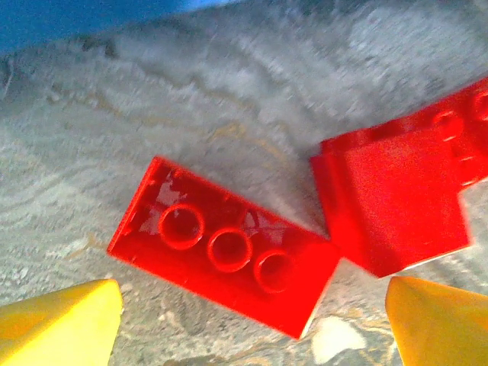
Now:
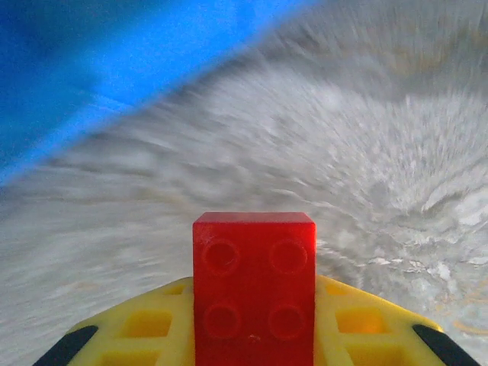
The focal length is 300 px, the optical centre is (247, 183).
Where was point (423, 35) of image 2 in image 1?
out of view
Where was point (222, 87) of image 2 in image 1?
[372, 14]
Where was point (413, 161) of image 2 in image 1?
out of view
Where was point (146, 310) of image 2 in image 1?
on the gripper
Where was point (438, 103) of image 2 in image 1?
out of view
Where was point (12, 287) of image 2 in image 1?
out of view
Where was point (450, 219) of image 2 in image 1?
out of view
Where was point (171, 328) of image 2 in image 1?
on the gripper
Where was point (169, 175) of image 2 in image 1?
[276, 114]
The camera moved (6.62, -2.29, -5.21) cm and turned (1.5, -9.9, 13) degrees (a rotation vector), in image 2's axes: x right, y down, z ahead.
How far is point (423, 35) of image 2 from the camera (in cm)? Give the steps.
In image 1: out of view, so can't triangulate
Depth ~ 15.5 cm
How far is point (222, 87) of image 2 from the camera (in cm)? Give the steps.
In image 1: (372, 14)
Lens distortion: small
With the camera's turn undone = (372, 14) rotated by (-1.5, 9.9, -13) degrees = (390, -20)
Disparity in x = 390 - 222 = 168 px
Pixels from centre = 390 - 247 = 143 px
Depth = (focal length * move right - pixels from centre * move ahead) / disparity = (300 * 6.62 - 143 * (-5.21)) / 168 = (1986 - (-745.03)) / 168 = 2731.03 / 168 = 16.3 cm
